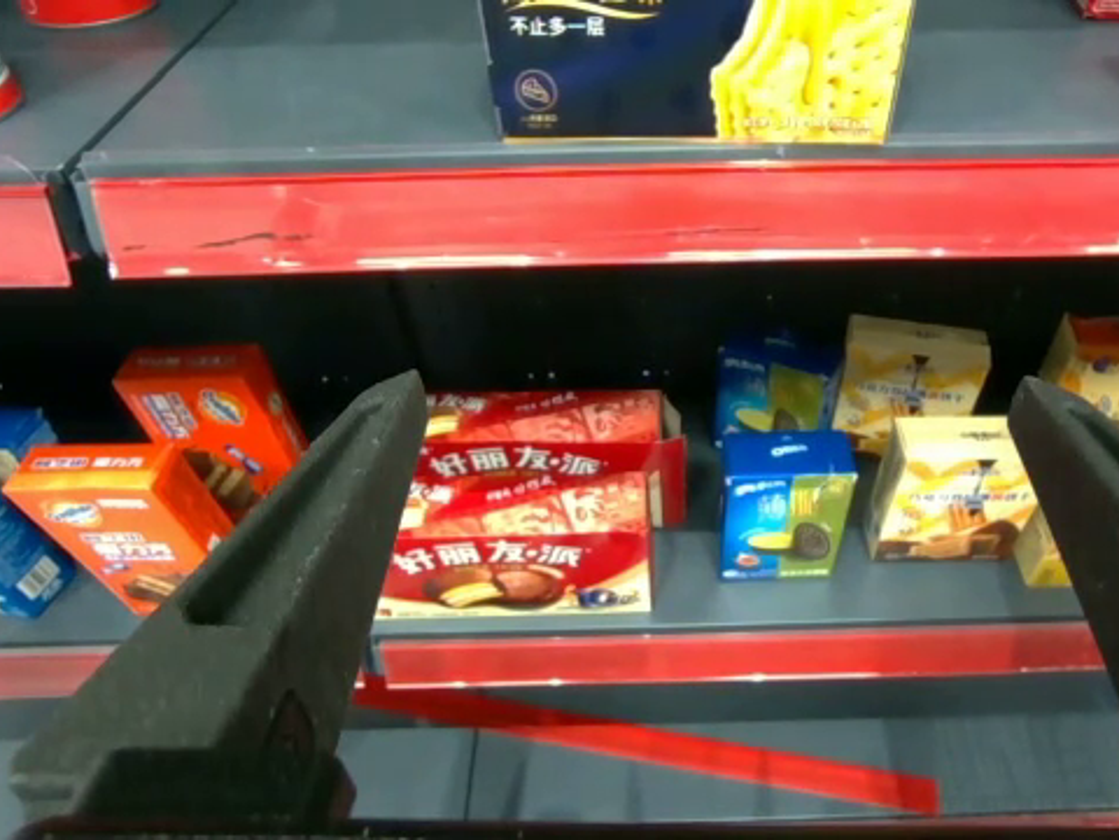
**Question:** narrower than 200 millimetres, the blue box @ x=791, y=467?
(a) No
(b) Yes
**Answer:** (b)

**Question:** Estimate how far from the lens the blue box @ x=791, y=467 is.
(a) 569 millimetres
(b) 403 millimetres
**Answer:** (a)

